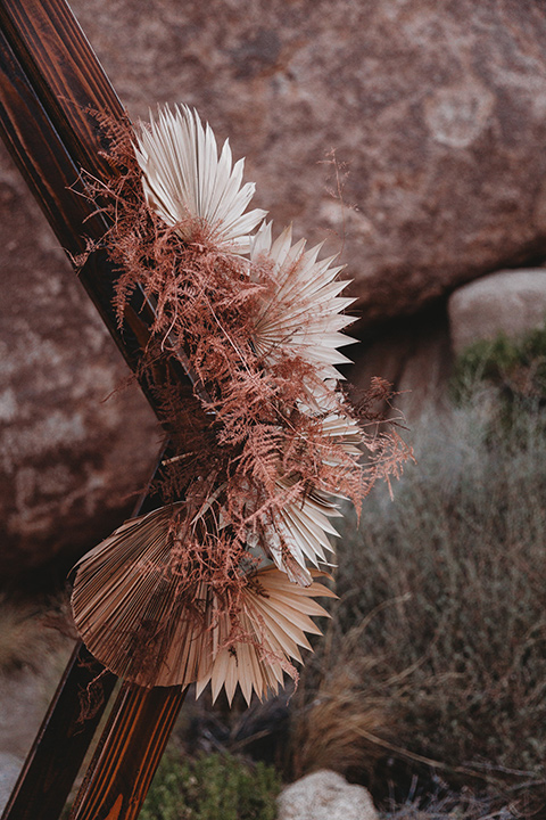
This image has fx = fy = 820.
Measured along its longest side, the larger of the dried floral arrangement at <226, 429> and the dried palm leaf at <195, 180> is the dried floral arrangement.
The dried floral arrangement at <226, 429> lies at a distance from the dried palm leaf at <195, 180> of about 34.8 centimetres.
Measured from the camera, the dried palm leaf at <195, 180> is 113.8 centimetres away.
